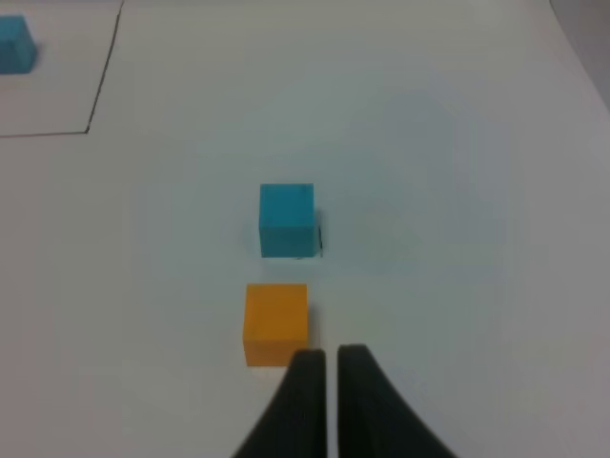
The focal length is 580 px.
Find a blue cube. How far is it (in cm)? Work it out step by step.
Position in the image: (287, 218)
Endpoints: (287, 184), (287, 257)
Apparent size = 257 − 184 = 73 px
True size ≈ 5.5 cm
Distance from the camera = focal length × true size / apparent size = 580 × 5.5 / 73 = 43.7 cm
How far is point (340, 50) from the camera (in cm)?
61.1
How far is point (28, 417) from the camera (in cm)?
36.4
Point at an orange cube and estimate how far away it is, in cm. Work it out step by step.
Position in the image: (276, 307)
Endpoints: (275, 284), (275, 365)
Apparent size = 365 − 284 = 81 px
True size ≈ 5.3 cm
Distance from the camera = focal length × true size / apparent size = 580 × 5.3 / 81 = 38.0 cm
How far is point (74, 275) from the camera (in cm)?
43.0
